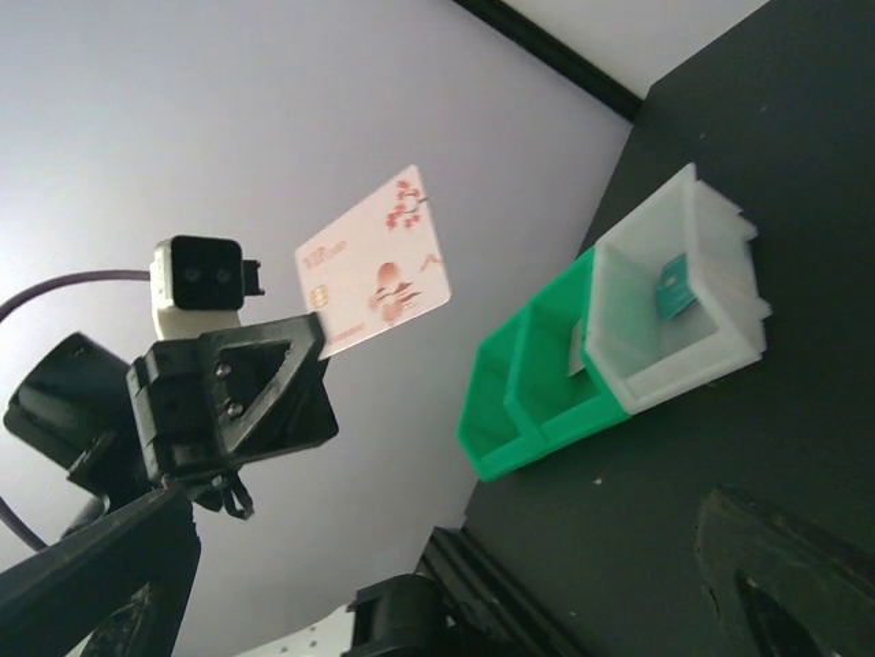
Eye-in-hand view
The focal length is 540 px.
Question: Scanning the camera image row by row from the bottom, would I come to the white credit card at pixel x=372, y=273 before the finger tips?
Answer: no

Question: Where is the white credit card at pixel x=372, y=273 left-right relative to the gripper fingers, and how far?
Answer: 29 mm left

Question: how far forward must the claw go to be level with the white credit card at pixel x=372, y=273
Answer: around 133 mm

